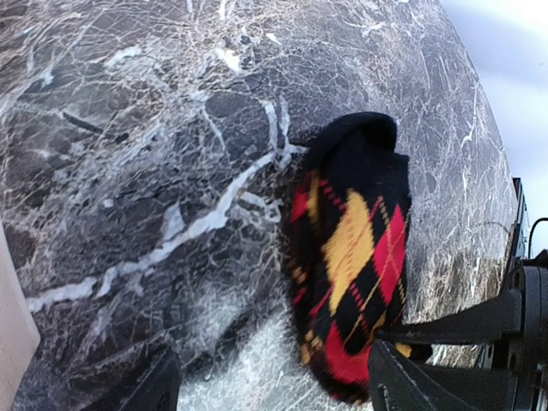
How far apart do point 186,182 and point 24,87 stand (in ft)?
0.241

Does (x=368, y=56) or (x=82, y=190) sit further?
(x=368, y=56)

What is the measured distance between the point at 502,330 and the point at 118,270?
0.531 ft

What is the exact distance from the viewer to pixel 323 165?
130 millimetres

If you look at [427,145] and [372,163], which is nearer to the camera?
[372,163]

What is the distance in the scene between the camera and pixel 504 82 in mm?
314

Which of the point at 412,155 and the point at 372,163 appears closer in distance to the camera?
the point at 372,163

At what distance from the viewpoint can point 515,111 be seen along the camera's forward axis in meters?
0.331

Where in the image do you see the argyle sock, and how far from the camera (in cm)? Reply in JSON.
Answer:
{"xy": [351, 257], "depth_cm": 13.3}

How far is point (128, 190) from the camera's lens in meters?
0.095

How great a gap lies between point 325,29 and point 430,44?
0.559ft

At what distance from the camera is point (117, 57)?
0.093m

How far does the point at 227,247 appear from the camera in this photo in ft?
0.369

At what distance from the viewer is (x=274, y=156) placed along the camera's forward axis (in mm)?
127

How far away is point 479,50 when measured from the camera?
1.013ft

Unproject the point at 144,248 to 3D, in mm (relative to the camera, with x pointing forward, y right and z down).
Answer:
(96, -43, 15)

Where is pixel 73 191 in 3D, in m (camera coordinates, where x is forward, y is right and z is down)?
(0.084, -0.065, -0.005)

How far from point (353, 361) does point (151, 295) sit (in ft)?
0.317
